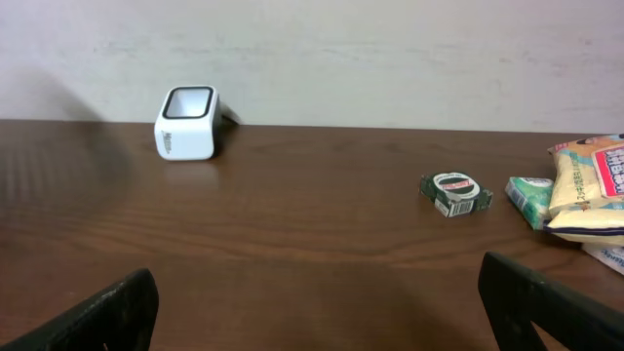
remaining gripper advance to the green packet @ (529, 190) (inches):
10
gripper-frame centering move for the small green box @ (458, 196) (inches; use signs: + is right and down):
[7, 4]
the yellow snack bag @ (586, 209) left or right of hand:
right
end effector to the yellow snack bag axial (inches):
8
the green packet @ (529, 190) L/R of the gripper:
right
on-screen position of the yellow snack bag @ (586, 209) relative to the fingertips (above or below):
above
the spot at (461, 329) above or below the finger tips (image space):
below
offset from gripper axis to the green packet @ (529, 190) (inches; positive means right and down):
[10, 4]
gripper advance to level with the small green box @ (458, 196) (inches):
10
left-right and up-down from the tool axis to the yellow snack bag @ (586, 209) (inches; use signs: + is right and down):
[10, 3]
